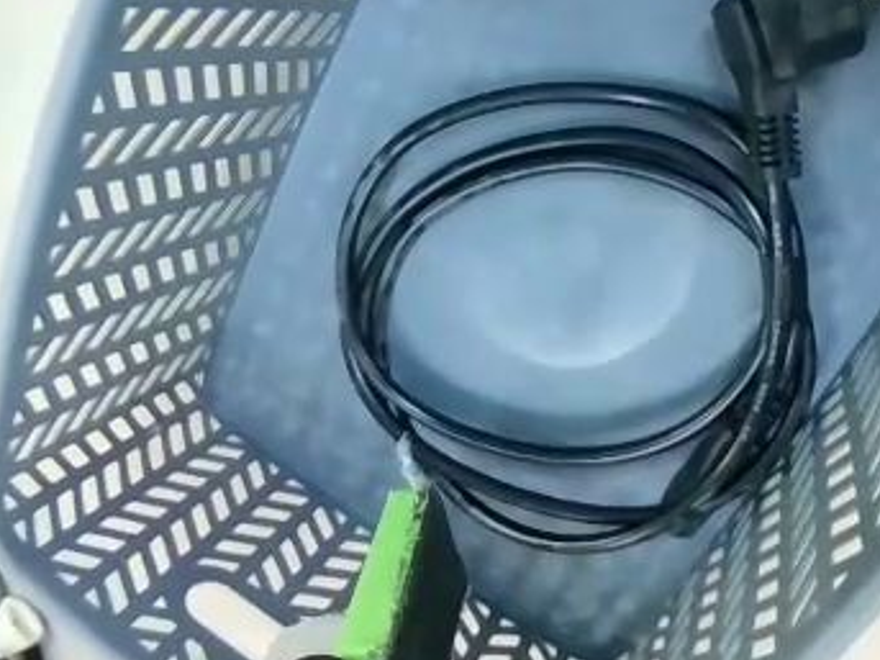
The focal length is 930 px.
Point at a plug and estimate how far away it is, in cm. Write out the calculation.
Pixel: (799, 11)
Edge pixels: (717, 7), (825, 67)
Size in the image = √((825 − 717)² + (67 − 7)²) = 124 px
Actual size ≈ 3.4 cm
Distance from the camera = focal length × actual size / size in the image = 930 × 3.4 / 124 = 25.5 cm
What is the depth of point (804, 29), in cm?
23.6
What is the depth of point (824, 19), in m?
0.235
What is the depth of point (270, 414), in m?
0.356
